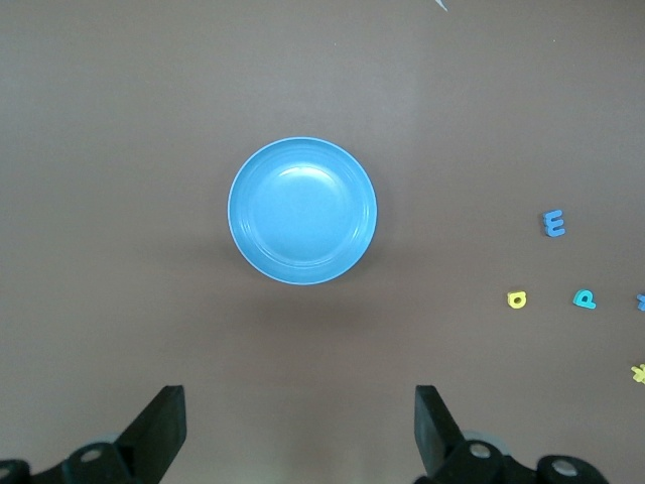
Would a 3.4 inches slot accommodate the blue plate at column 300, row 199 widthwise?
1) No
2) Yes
1) No
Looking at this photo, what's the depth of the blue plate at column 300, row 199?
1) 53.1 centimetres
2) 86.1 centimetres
1) 53.1 centimetres
